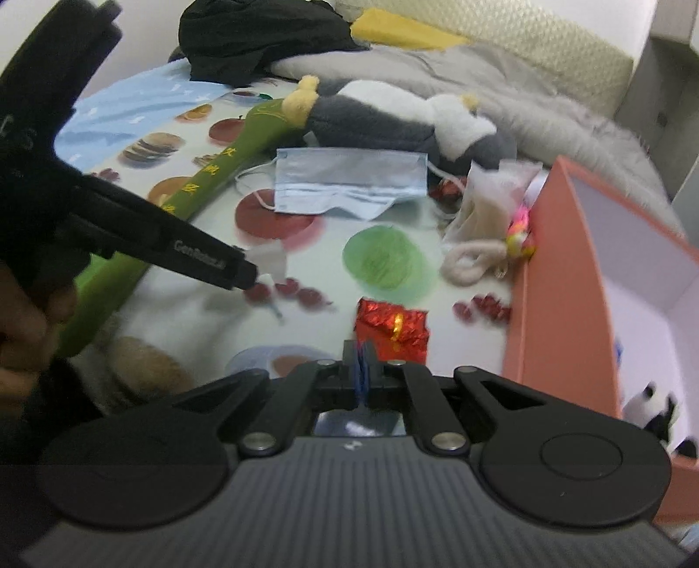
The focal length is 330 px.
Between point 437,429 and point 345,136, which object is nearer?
point 437,429

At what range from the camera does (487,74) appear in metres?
0.825

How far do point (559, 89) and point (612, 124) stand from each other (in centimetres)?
62.2

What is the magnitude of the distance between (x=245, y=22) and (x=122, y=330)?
720 mm

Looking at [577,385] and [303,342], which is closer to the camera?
[577,385]

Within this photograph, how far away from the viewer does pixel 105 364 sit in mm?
184

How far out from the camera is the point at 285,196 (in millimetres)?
346

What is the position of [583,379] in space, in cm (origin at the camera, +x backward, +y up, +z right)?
(-12.5, -5.3, 11.3)

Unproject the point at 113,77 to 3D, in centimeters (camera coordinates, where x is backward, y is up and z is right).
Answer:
(-89.8, 82.7, -102.0)

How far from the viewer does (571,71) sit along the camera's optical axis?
1.268 m

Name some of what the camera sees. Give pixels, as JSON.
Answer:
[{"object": "crinkled red foil wrapper", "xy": [390, 326]}]

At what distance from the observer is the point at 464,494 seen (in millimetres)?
41

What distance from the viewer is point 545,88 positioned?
0.889 metres

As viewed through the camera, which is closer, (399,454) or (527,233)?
(399,454)

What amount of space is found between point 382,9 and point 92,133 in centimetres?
179.6

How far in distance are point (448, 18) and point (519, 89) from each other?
1.020 m

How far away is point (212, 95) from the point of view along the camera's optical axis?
0.548 meters

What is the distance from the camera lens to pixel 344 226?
33.4 cm
